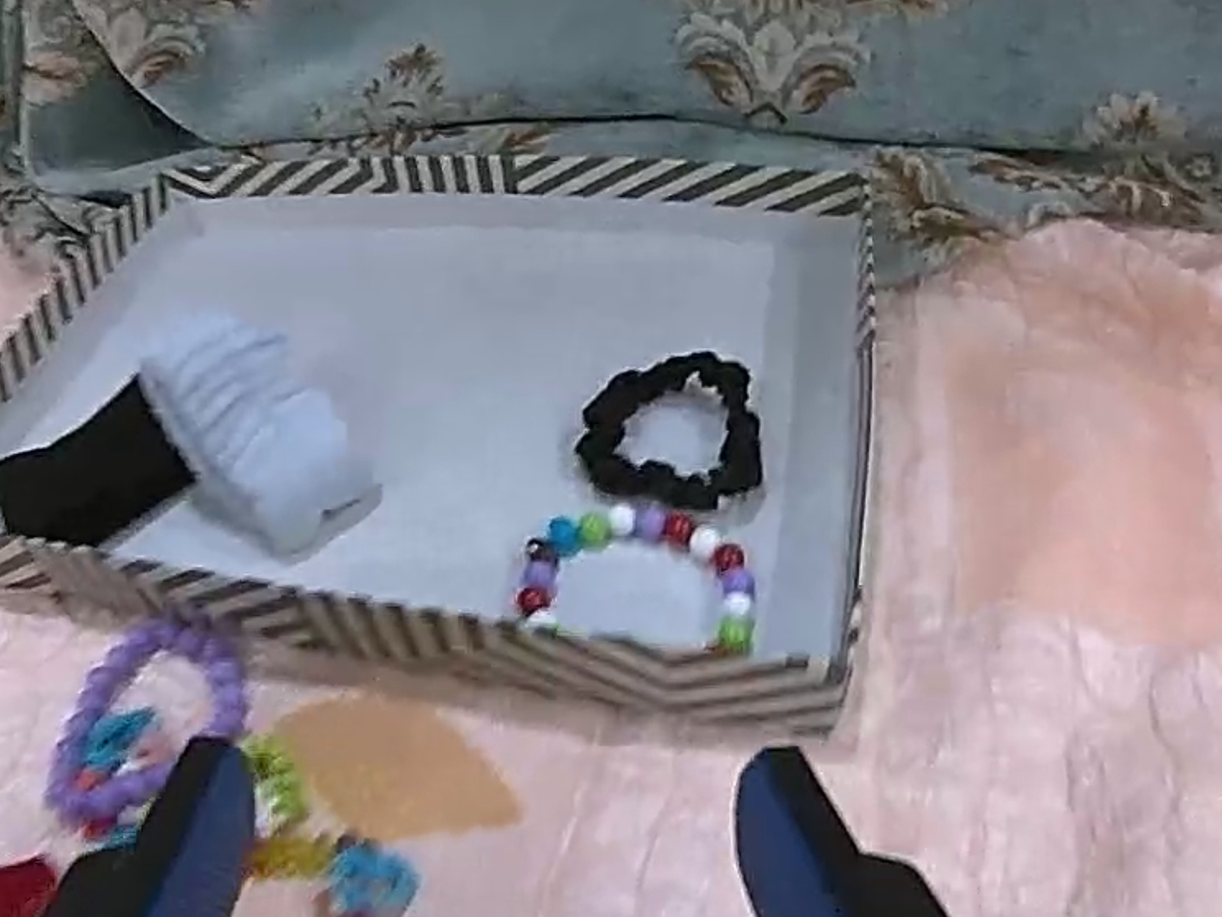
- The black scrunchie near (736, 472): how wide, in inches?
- Around 2.3 in.
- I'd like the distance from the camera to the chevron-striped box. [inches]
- Around 15.7 in.
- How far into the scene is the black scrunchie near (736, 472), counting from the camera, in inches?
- Around 11.9 in.
